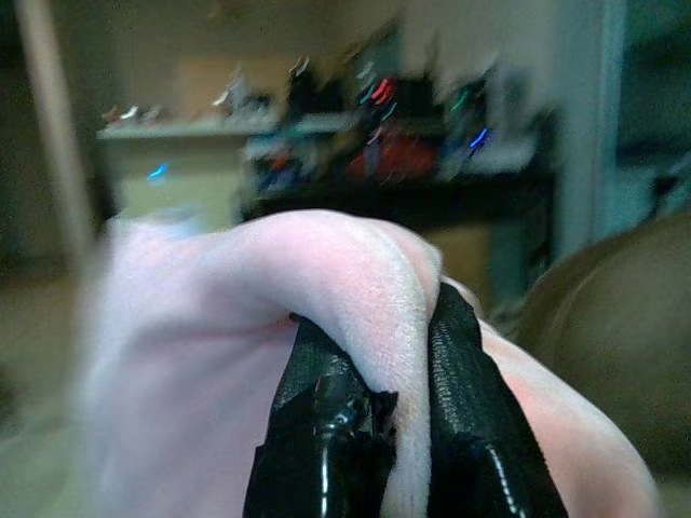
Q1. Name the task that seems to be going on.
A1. Picking up or handling soft fabric

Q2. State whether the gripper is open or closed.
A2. The gripper is mostly closed, with a fold of material pinched between its black fingers.

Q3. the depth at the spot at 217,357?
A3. The depth is 4.6 inches.

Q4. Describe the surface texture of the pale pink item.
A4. It looks soft and slightly fuzzy, like fleece or plush fabric.

